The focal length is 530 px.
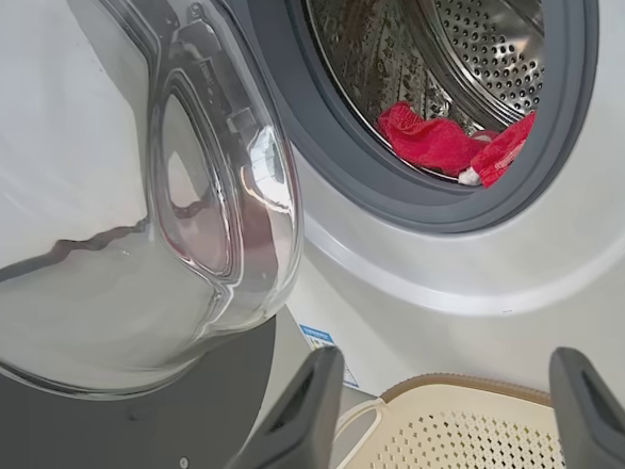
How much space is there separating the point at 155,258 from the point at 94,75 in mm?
100

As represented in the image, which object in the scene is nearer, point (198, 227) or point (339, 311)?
point (198, 227)

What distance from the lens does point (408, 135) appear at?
0.564 metres

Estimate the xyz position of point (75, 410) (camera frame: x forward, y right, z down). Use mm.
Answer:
(302, -127, 96)

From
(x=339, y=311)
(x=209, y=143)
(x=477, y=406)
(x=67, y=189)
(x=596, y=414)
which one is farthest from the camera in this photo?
(x=339, y=311)

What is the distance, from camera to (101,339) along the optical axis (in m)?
0.303

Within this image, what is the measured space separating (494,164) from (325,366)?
0.424 metres

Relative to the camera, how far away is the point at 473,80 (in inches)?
30.02

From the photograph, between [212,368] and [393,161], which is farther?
[393,161]

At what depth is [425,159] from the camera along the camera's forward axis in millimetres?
545

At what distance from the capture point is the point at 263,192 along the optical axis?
392mm

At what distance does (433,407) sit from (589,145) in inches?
13.62

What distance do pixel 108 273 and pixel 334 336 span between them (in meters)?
0.447

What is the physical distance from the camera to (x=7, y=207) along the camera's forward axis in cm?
27.3

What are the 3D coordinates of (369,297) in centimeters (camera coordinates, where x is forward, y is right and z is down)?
(59.4, 6.4, 7.2)

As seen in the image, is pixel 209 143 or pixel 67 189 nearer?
pixel 67 189

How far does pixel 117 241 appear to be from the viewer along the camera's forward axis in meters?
0.306

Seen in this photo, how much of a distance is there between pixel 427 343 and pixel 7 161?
0.416 m

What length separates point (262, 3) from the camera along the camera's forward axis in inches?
21.10

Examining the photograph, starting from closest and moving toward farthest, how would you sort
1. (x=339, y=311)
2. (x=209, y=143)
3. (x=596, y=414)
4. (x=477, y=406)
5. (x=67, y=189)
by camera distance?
(x=596, y=414)
(x=67, y=189)
(x=209, y=143)
(x=477, y=406)
(x=339, y=311)

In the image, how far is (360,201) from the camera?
1.799 feet

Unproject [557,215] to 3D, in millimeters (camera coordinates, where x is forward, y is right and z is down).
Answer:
(382, 187, -17)

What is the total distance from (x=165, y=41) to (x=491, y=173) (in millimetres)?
281
